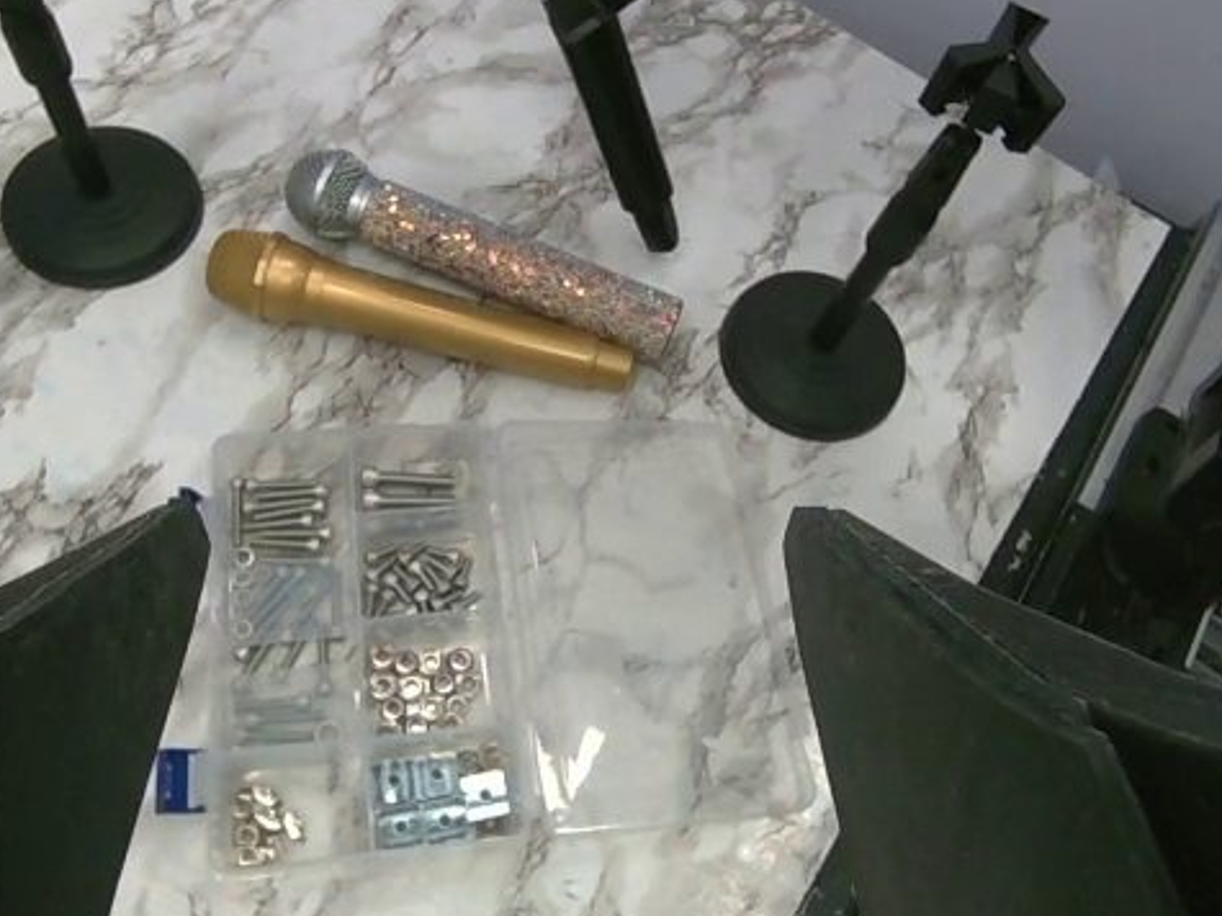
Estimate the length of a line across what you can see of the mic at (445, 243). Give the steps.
Physical span ≈ 23.1 cm
Opposite edges: (288, 174), (667, 341)
Span in the image = sqrt((667 - 288)^2 + (341 - 174)^2) = 414 px
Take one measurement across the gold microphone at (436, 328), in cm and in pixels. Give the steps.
Physical span ≈ 23.2 cm
Opposite edges: (209, 256), (621, 388)
Span in the image = sqrt((621 - 209)^2 + (388 - 256)^2) = 433 px
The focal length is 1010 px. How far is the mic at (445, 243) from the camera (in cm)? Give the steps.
Depth = focal length * physical span / span in the image = 1010 * 23.1 / 414 = 56.4 cm
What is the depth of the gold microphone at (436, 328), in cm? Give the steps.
Depth = focal length * physical span / span in the image = 1010 * 23.2 / 433 = 54.1 cm
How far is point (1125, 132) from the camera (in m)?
0.711
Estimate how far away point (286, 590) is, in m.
0.490
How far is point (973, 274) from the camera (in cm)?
64.6
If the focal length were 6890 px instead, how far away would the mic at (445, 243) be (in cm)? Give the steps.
Depth = focal length * physical span / span in the image = 6890 * 23.1 / 414 = 384.4 cm
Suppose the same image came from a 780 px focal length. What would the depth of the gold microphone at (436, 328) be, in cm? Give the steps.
Depth = focal length * physical span / span in the image = 780 * 23.2 / 433 = 41.8 cm
